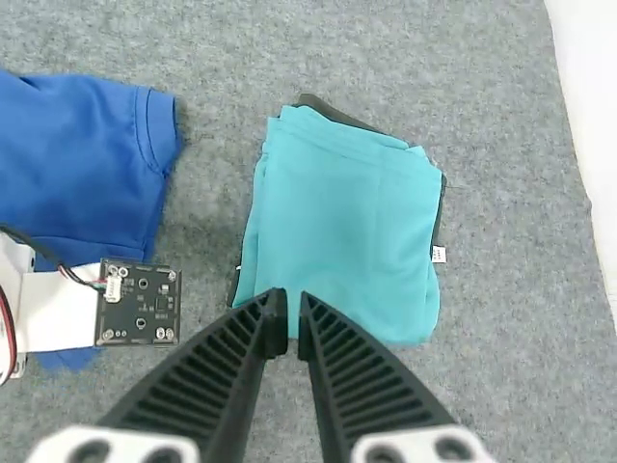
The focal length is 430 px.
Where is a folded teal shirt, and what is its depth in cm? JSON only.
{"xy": [347, 232], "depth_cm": 32.8}
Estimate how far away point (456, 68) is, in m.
0.455
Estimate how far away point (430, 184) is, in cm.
34.9
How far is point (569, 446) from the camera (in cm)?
39.8
